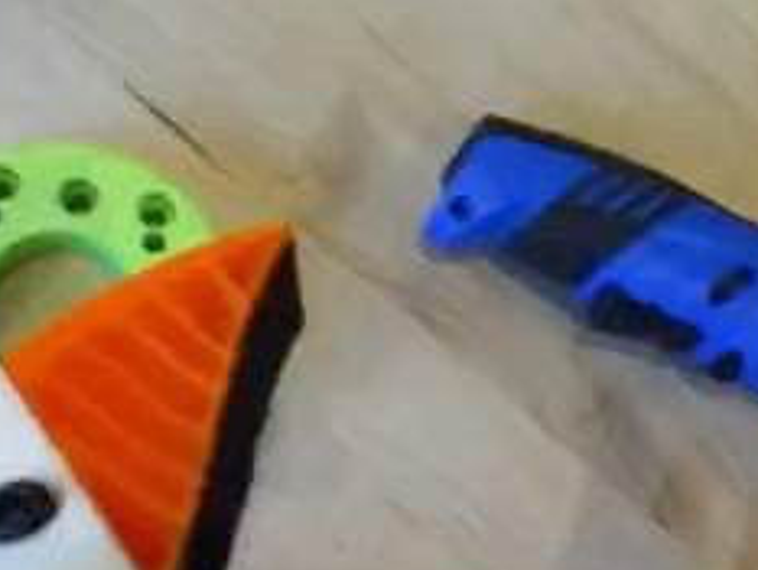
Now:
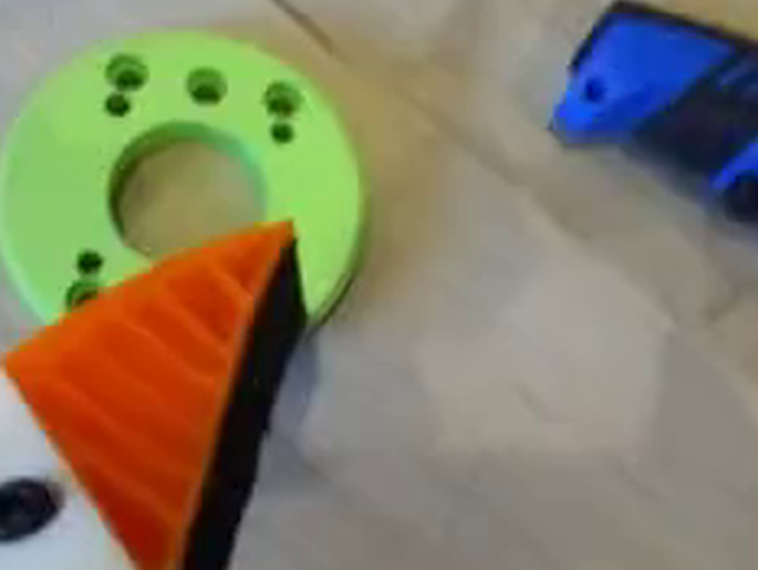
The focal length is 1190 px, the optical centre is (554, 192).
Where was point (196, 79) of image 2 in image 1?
[69, 189]
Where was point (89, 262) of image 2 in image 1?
out of view
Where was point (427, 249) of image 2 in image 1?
[299, 356]
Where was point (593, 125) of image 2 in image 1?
[462, 238]
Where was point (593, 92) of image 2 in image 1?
[462, 206]
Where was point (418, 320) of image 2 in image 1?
[288, 428]
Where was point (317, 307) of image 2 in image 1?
hidden
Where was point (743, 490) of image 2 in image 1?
out of view
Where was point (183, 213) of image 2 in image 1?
[51, 322]
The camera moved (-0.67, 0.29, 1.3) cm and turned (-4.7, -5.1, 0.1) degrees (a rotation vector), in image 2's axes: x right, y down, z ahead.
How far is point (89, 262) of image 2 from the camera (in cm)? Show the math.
Same point in image 1: out of view, so can't triangulate
Depth by eye ≈ 28.9 cm
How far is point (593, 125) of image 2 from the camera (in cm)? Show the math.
Same point in image 1: (462, 238)
Lens distortion: small
Corrected for the turn = (462, 238) rotated by (4.7, 5.1, -0.1) degrees = (568, 140)
Parallax in x = 568 - 593 = -25 px
Pixels from centre = 568 - 554 = 14 px
Depth = (focal length × move right - pixels from centre × move ahead) / parallax = (1190 × (-0.67) - 14 × 1.3) / (-25) = (-797.3 - 18.2) / (-25) = -815.5 / (-25) = 32.6 cm
